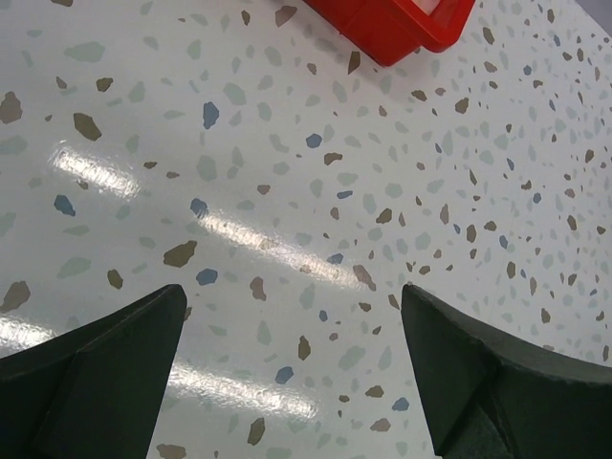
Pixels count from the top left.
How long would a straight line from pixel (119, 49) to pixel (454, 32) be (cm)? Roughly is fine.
25 cm or so.
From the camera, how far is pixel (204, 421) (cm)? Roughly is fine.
Pixel (204, 421) sits about 27 cm away.
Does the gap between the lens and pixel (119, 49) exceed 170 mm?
yes
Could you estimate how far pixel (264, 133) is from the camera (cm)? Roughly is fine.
Its depth is about 30 cm.
